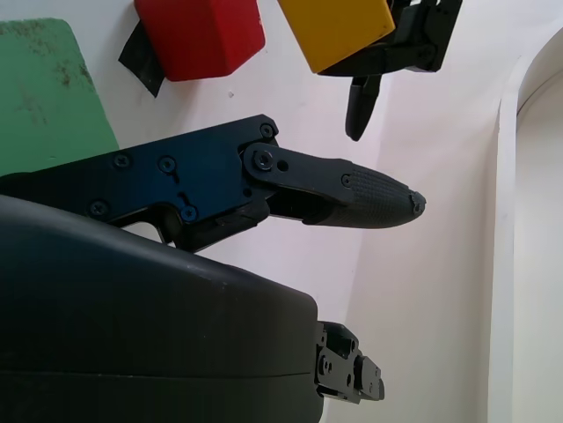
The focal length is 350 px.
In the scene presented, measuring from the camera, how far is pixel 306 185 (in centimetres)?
9.5

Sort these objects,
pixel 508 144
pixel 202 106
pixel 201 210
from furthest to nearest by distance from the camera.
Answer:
pixel 508 144 → pixel 202 106 → pixel 201 210

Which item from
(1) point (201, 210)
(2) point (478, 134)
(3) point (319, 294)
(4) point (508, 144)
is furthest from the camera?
(2) point (478, 134)

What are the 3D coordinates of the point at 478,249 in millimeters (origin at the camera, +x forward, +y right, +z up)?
(649, 357, -71)

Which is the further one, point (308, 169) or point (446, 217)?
point (446, 217)

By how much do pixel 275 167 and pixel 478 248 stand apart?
0.67m

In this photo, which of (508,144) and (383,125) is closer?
(508,144)

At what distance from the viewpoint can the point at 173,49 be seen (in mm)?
191

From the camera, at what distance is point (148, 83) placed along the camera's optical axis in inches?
7.72

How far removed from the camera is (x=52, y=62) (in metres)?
0.10

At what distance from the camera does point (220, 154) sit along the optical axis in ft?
0.29

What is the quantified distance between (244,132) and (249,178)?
13mm

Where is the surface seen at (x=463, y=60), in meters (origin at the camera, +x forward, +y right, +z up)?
(0.813, 0.413, 0.360)

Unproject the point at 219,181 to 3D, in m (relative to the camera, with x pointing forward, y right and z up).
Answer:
(0.088, -0.018, 0.008)

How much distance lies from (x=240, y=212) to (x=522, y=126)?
83.8cm

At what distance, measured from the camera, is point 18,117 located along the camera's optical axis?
0.10 m

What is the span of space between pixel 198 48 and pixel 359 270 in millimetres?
577

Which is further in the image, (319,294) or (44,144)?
(319,294)

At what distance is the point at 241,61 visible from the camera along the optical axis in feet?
0.63

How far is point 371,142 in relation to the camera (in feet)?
2.35

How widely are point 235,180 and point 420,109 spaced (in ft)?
2.68

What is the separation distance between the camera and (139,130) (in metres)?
0.20

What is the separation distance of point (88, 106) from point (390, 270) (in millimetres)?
637
